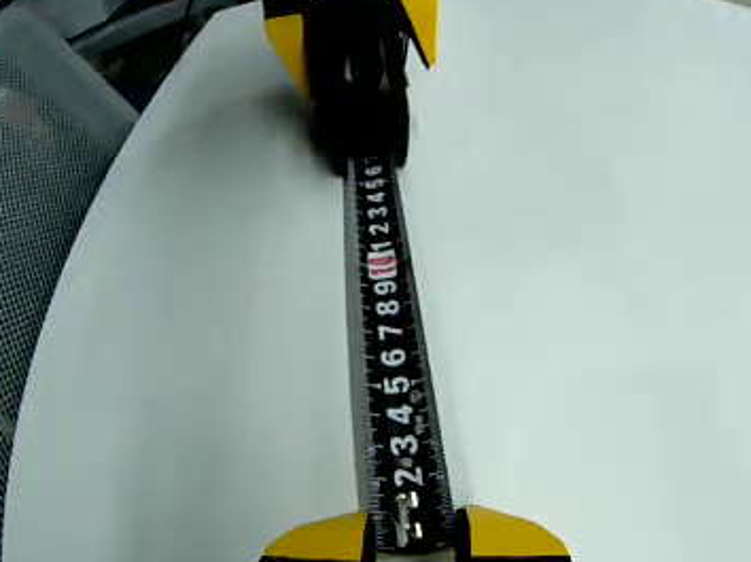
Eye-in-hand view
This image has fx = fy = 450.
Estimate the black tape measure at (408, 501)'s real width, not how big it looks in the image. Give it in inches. 1.0 inches
